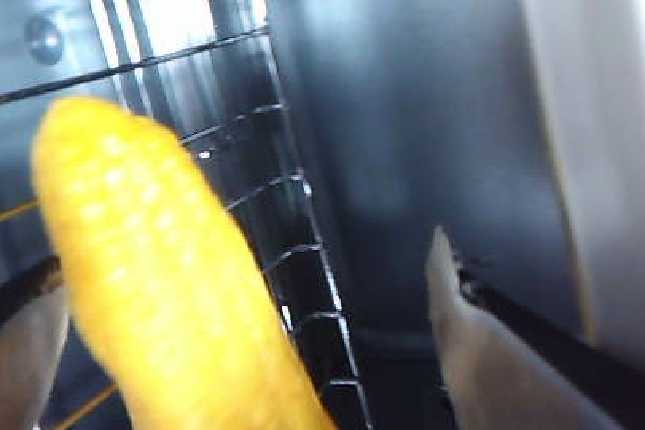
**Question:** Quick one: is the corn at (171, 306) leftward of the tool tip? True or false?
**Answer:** True.

